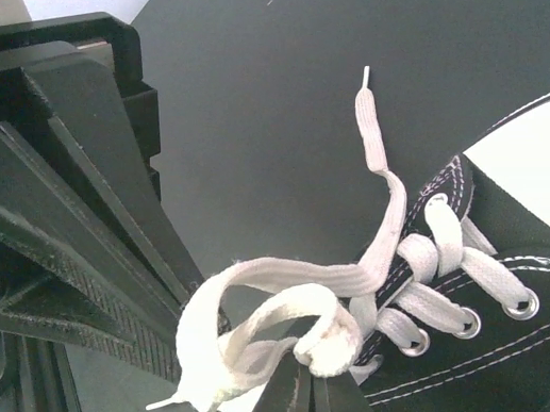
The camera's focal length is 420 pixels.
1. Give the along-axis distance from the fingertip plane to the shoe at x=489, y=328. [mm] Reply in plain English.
It's 27 mm.
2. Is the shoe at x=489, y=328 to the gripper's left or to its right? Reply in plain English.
Going by the photo, right.
